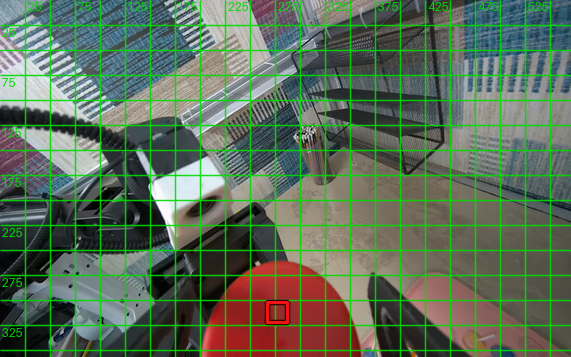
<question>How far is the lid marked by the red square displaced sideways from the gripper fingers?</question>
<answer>Left 0.002 m.</answer>
